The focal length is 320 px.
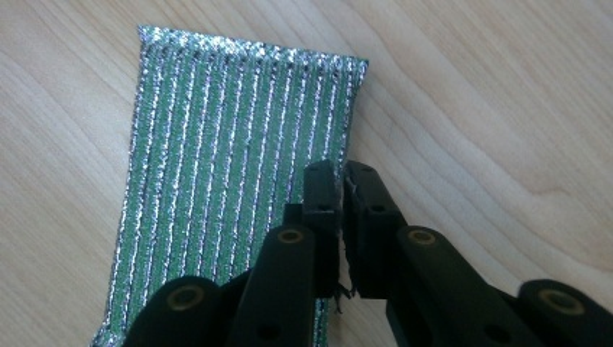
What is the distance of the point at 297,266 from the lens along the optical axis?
0.203 ft

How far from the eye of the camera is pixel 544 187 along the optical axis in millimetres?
145

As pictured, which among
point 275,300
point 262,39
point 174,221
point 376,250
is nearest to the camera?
point 275,300

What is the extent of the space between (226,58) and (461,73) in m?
0.105

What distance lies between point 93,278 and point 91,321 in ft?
0.059

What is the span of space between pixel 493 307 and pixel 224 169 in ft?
0.306

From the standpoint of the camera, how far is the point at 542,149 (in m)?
0.145

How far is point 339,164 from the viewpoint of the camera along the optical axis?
0.398ft

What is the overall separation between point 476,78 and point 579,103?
51mm

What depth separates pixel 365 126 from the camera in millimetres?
141

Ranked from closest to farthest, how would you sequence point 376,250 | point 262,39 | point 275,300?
point 275,300
point 376,250
point 262,39

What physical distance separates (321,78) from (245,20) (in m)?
0.049

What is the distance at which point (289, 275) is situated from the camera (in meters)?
0.059

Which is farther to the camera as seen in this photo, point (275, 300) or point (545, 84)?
point (545, 84)

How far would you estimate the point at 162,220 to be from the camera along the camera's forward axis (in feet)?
0.376

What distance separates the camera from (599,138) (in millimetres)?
148

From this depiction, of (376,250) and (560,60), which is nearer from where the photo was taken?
(376,250)

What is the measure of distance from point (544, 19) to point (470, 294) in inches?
6.16

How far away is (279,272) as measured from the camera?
0.197 ft

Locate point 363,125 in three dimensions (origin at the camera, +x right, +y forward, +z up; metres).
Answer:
(0.026, 0.141, 0.021)

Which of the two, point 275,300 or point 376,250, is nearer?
point 275,300

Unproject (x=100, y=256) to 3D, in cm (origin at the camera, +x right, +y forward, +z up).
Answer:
(-8.7, 13.2, -3.5)

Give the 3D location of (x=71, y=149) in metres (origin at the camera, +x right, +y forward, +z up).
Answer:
(-0.100, 0.133, 0.010)
